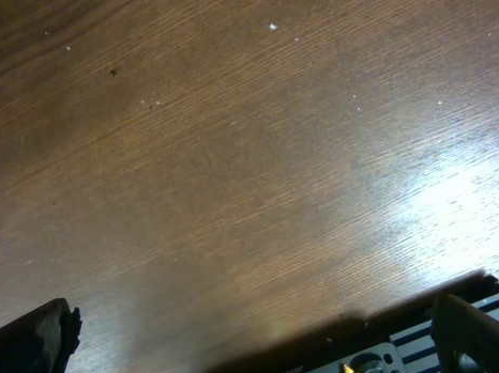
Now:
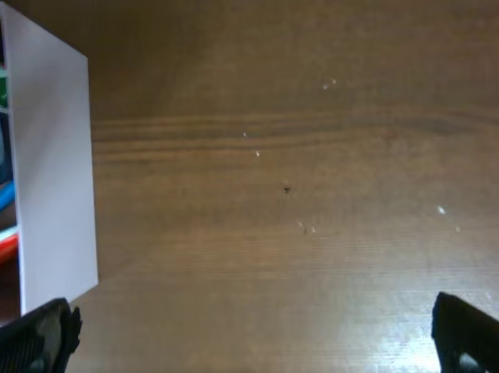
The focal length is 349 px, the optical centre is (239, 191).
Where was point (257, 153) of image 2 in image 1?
[67, 47]
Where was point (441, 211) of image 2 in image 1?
[272, 26]
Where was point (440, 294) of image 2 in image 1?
[306, 114]
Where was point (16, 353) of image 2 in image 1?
on the gripper
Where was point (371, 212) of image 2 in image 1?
[203, 59]
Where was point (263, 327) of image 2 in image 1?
[157, 215]
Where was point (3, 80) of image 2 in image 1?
out of view
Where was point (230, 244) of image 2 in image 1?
[89, 150]
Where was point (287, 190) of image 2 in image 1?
[114, 72]
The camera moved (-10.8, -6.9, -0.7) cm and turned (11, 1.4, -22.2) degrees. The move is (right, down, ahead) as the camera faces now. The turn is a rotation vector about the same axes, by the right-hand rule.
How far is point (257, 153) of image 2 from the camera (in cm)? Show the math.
Match in image 1: (67, 47)
Lens distortion: small
Without the rotation = (67, 47) rotated by (-11, -1.4, 22.2) degrees = (120, 67)
Disparity in x = 120 - 257 = -137 px
Pixels from centre = 120 - 239 = -119 px
Depth = (focal length * move right - pixels from centre * move ahead) / disparity = (349 * (-10.8) - (-119) * (-0.7)) / (-137) = (-3769.2 - 83.3) / (-137) = -3852.5 / (-137) = 28.1 cm
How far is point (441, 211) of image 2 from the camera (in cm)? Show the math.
Match in image 1: (272, 26)
Lens distortion: small
Without the rotation = (272, 26) rotated by (-11, -1.4, 22.2) degrees = (305, 122)
Disparity in x = 305 - 441 = -136 px
Pixels from centre = 305 - 239 = 66 px
Depth = (focal length * move right - pixels from centre * move ahead) / disparity = (349 * (-10.8) - 66 * (-0.7)) / (-136) = (-3769.2 - (-46.2)) / (-136) = -3723 / (-136) = 27.4 cm
